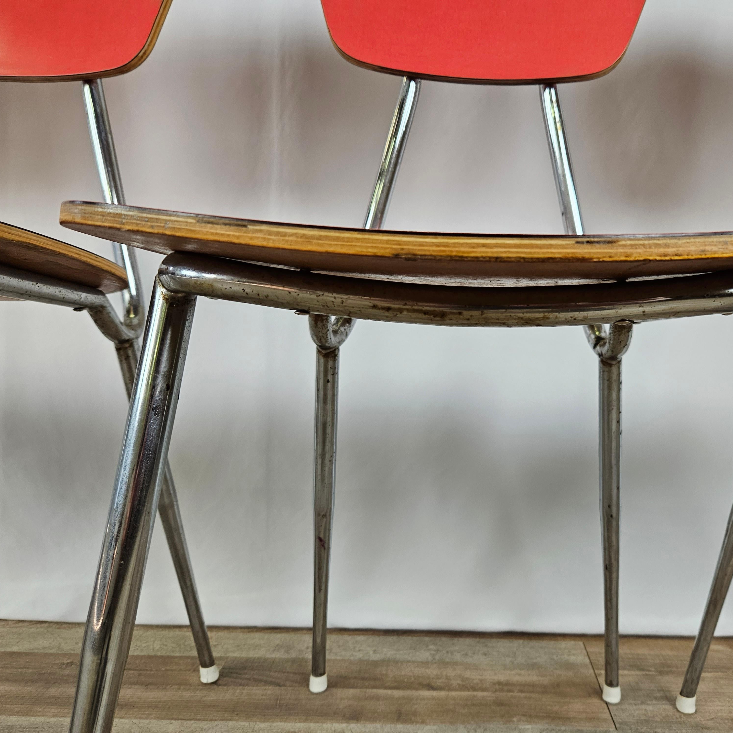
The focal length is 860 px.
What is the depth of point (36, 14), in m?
0.777
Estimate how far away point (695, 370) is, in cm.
97.6
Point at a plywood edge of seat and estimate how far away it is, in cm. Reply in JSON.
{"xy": [464, 248], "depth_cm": 38.3}
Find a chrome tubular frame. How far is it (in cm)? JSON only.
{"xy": [458, 312], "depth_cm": 44.6}
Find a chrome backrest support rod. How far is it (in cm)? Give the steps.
Location: (112, 193)
Opposite edges: (91, 79), (142, 326)
Apparent size = sqrt((142 - 91)**2 + (326 - 79)**2) = 252 px
True size ~ 22.3 cm
Distance from the camera = focal length * true size / apparent size = 860 * 22.3 / 252 = 76.1 cm
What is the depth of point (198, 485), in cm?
97.1
